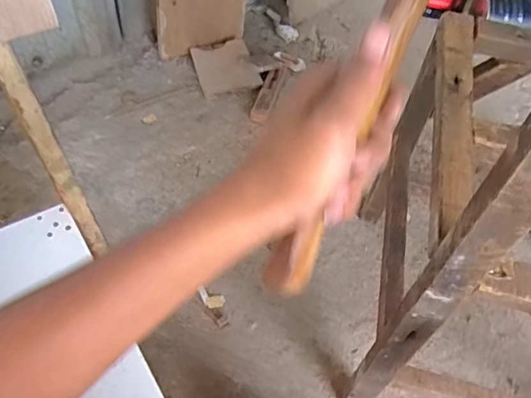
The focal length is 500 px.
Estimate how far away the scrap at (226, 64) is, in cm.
94.8
